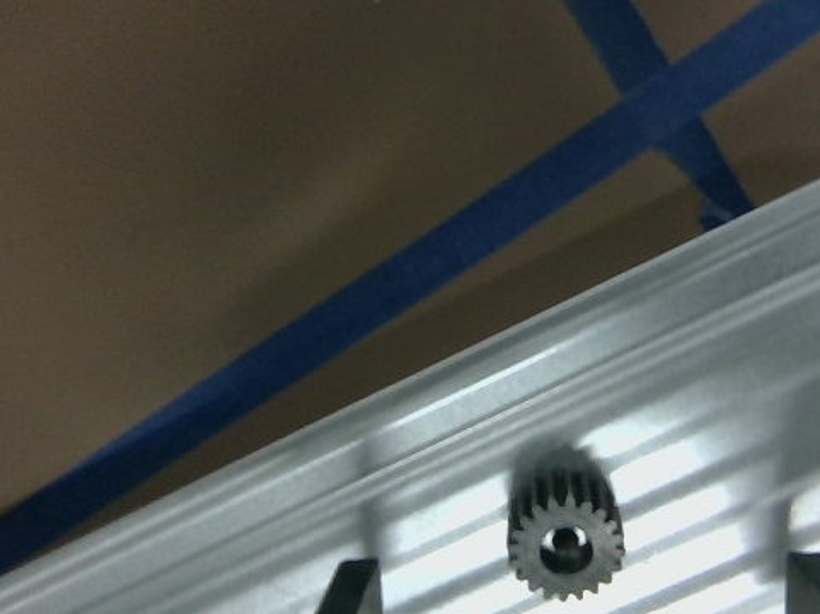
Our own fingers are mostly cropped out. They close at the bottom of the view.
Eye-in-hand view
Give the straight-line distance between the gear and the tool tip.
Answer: 2.0 cm
